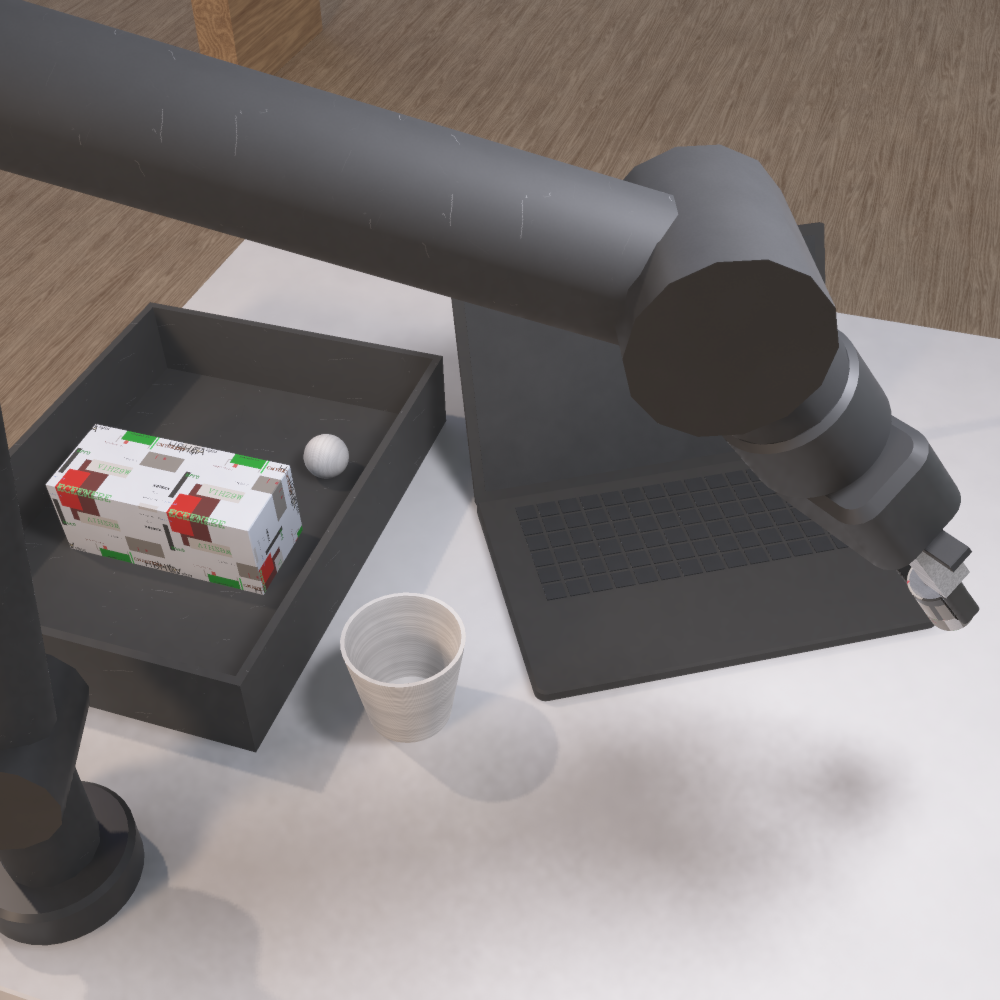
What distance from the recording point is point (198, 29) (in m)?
3.197

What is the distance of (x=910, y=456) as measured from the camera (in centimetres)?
54.1

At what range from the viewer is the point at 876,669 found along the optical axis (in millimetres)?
949

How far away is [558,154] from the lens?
3062 millimetres

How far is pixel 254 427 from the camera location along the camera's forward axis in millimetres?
1171

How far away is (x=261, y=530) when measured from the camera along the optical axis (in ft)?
3.218

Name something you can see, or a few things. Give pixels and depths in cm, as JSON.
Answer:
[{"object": "box", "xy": [177, 507], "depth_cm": 97.8}, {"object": "ball", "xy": [326, 456], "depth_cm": 108.8}]

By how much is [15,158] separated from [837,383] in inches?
12.95

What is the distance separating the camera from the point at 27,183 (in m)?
2.990

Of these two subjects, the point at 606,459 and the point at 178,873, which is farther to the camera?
the point at 606,459

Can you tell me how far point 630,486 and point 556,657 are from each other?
207 millimetres

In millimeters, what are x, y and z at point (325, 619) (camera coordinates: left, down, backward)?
(137, 94, -979)

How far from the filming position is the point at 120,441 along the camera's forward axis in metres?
1.036

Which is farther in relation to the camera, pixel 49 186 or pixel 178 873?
pixel 49 186

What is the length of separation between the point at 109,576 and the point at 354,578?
0.665ft

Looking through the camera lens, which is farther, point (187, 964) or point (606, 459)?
point (606, 459)

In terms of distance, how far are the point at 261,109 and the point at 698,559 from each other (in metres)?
0.656

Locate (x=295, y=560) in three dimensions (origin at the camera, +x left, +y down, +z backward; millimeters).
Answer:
(170, 50, -1040)
